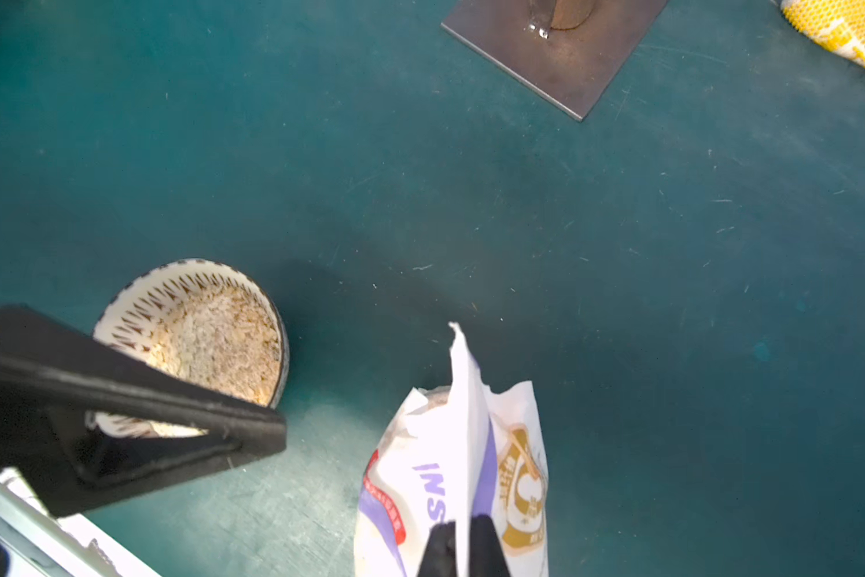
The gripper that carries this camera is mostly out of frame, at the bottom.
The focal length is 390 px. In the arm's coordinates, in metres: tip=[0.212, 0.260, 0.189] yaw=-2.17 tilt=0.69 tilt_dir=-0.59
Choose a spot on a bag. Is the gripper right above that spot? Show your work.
Bag: at (463, 483)
Where the gripper would land: (447, 474)
Offset right in the picture ≈ 0.003 m
Offset up in the picture ≈ 0.018 m (measured in the arm's xy plane; from this camera angle, the point appears below the landing spot)
Picture right, in the arm's axes = (cos(yaw), sin(yaw)) = (cos(-2.17), sin(-2.17)) = (-0.564, -0.826)
Picture up, in the arm's axes = (-sin(yaw), cos(yaw)) = (0.826, -0.564)
Move = offset right × picture right + offset up × picture up = 0.003 × (-0.564, -0.826) + 0.018 × (0.826, -0.564) = (0.013, -0.013) m
New position = tip + move = (0.212, 0.260) + (0.013, -0.013) = (0.225, 0.247) m
Length of the move = √(0.013² + (-0.013)²) = 0.018 m
Lined up (within 0.02 m)? 0.018 < 0.02, so yes
